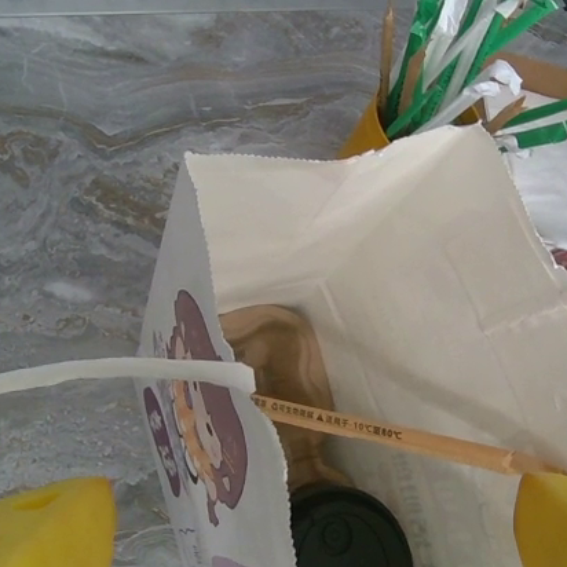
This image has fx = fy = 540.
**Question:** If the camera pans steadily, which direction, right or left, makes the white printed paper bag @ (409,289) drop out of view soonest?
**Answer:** Left.

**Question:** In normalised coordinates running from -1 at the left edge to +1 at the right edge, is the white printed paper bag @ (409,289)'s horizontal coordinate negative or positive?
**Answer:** Positive.

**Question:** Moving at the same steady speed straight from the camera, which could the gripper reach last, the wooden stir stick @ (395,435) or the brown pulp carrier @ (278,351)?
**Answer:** The brown pulp carrier.

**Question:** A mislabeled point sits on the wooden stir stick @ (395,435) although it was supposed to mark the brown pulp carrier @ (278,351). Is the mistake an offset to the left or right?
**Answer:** Right.

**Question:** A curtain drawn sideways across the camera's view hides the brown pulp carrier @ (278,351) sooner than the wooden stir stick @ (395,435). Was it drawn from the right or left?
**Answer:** Left.

